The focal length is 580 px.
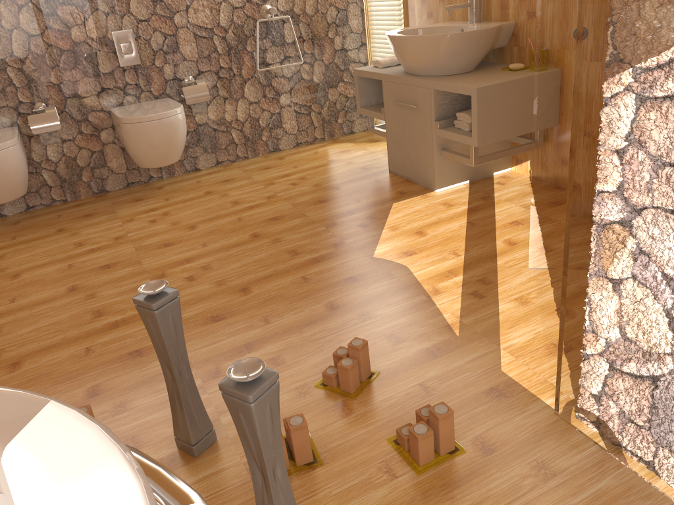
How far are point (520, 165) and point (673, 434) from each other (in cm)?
217

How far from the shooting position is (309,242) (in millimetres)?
2659

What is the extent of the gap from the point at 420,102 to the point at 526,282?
1.24 meters

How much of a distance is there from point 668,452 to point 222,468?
3.31 ft

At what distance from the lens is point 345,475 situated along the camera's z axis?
4.57ft

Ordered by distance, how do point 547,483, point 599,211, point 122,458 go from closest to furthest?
point 122,458 < point 599,211 < point 547,483

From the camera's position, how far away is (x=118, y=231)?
306cm

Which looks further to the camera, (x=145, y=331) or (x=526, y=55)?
(x=526, y=55)

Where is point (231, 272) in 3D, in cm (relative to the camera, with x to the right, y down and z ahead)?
(-45, 8, 247)

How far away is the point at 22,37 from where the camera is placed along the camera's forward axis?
127 inches

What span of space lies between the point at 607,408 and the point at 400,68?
2.44 meters

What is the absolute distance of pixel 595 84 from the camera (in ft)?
3.63

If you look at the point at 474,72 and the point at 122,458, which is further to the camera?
the point at 474,72

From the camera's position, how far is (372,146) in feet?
13.2

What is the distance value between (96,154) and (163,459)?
102 inches

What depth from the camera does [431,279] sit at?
221 cm

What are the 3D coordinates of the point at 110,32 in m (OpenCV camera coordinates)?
(-1.32, -1.29, 3.41)

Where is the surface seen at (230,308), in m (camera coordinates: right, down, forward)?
(-0.40, 0.21, 2.19)

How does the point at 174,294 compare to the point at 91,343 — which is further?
the point at 91,343

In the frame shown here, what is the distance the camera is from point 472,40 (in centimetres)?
277

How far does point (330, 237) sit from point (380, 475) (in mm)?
1444

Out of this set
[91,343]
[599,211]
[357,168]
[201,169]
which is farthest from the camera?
[201,169]

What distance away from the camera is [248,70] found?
3.85 metres
